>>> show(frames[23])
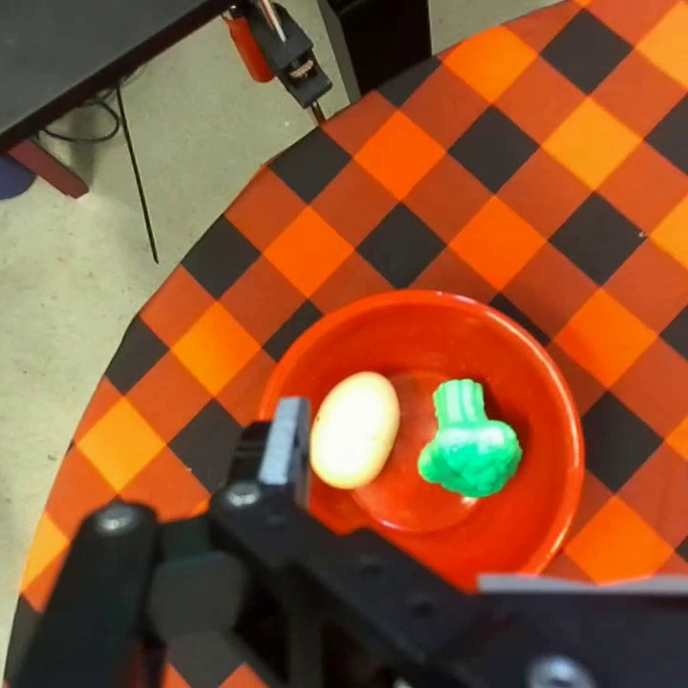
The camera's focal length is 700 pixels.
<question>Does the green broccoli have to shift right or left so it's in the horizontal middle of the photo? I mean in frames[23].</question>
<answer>left</answer>
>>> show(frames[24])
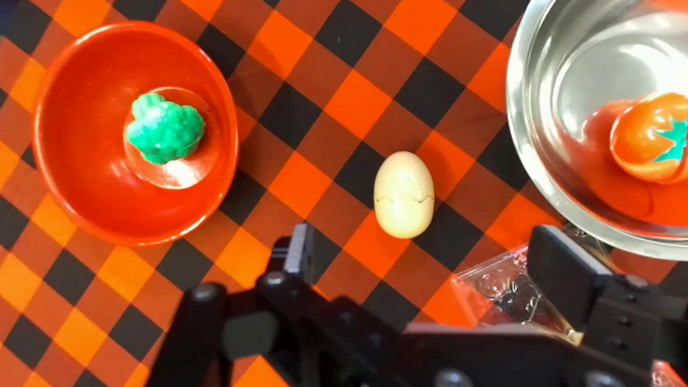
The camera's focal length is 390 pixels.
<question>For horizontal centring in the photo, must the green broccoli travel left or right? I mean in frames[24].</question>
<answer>right</answer>
